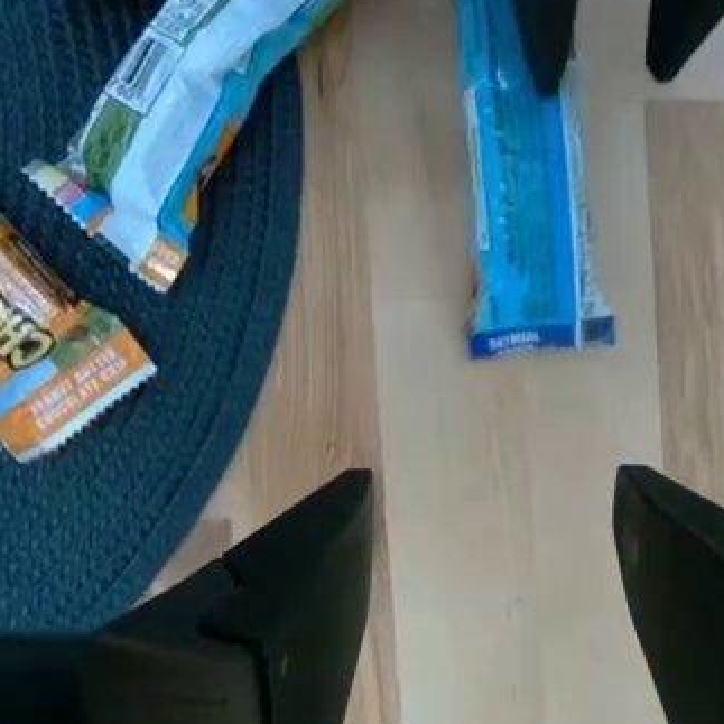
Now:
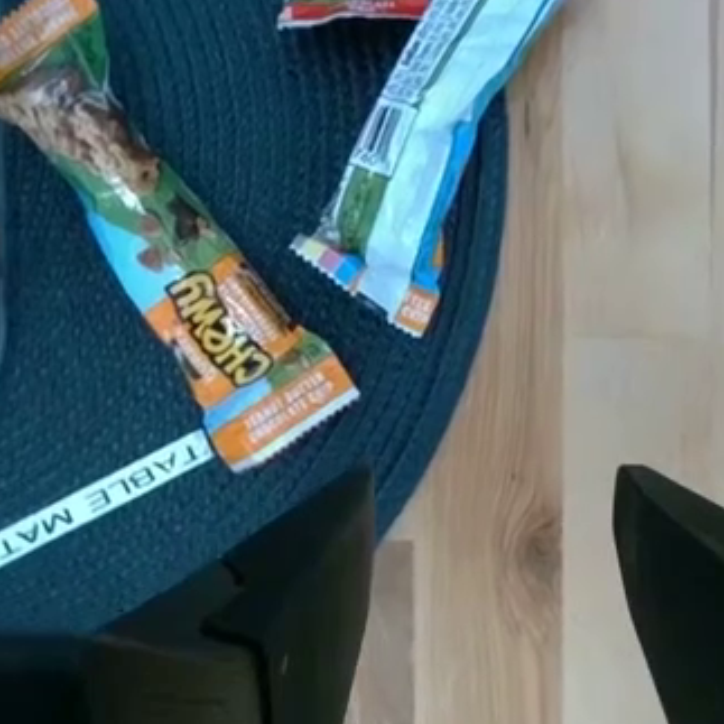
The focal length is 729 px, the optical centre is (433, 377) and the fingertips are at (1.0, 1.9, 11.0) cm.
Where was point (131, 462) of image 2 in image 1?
out of view
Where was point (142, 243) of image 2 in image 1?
out of view
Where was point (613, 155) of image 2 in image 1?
[409, 114]
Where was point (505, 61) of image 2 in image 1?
[288, 17]
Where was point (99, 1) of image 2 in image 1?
out of view
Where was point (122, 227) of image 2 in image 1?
out of view
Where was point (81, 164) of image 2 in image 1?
out of view
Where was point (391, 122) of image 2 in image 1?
[154, 56]
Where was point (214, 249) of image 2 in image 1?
out of view
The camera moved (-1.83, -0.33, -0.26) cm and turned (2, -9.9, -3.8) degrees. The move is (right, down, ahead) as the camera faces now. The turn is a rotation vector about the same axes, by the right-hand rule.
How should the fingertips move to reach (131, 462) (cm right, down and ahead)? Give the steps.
In image 1: out of view, so can't triangulate
Depth by eye ≈ 21.1 cm
Right of the camera = (x − centre x) × depth / focal length = (131 − 433) × 21.1 / 729 = -8.7 cm
Down from the camera = (y − centre y) × depth / focal length = (462 − 377) × 21.1 / 729 = 2.5 cm
Offset = (right, down, depth) − fingertips = (-8.7, 2.5, 21.1) − (1.0, 1.9, 11.0) = (-9.7, 0.6, 10.1) cm
Is that point where the fingertips would close? no
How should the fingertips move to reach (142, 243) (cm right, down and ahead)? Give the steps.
In image 1: out of view, so can't triangulate
Depth by eye ≈ 18.7 cm
Right of the camera = (x − centre x) × depth / focal length = (142 − 433) × 18.7 / 729 = -7.5 cm
Down from the camera = (y − centre y) × depth / focal length = (243 − 377) × 18.7 / 729 = -3.4 cm
Offset = (right, down, depth) − fingertips = (-7.5, -3.4, 18.7) − (1.0, 1.9, 11.0) = (-8.5, -5.3, 7.7) cm
Is that point where the fingertips would close? no
